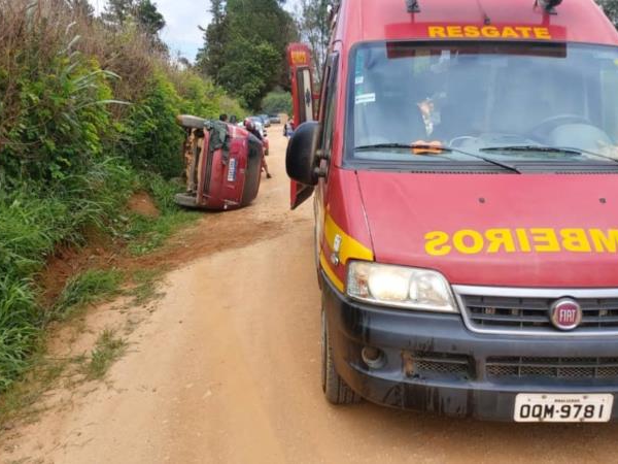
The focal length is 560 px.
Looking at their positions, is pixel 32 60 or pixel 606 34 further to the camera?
pixel 32 60

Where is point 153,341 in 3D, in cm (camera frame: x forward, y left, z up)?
(431, 117, -83)

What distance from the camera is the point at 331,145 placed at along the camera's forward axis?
10.9ft

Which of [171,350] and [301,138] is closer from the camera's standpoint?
[301,138]

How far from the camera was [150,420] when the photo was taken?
10.7 feet

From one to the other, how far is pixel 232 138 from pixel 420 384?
701cm

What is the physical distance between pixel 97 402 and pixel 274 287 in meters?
2.18

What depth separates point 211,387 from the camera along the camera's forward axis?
3599mm

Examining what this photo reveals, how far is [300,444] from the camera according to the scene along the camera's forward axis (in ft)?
9.70

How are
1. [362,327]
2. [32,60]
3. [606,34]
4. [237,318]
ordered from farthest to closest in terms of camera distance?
[32,60] > [237,318] > [606,34] > [362,327]

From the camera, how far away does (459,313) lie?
2412 millimetres

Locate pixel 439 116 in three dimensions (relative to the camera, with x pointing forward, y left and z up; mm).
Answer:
(3292, -772, 686)

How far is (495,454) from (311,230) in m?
4.88

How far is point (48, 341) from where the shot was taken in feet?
14.1

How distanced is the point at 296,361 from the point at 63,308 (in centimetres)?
216

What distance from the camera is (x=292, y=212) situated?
872 cm

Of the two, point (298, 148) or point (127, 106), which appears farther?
point (127, 106)

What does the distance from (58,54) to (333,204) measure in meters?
4.78

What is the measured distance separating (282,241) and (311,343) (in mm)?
2959

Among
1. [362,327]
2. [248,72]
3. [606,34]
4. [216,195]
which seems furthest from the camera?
[248,72]

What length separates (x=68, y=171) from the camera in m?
6.41

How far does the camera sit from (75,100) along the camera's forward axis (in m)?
6.47

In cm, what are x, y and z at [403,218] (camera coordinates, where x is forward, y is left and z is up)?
(263, -44, 7)
